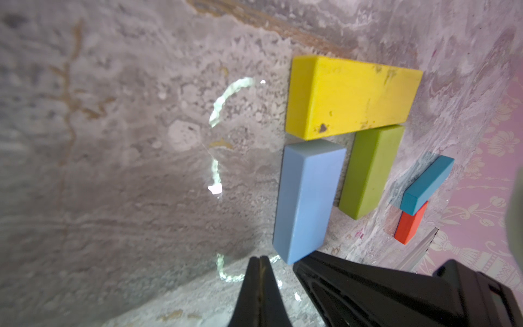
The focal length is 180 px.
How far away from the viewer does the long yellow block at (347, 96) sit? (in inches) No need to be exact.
3 inches
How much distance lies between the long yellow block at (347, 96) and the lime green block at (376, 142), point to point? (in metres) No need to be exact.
0.05 metres
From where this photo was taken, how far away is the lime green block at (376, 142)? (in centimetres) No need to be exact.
11 centimetres
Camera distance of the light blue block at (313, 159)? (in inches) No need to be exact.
3 inches
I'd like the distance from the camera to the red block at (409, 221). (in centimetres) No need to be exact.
24 centimetres
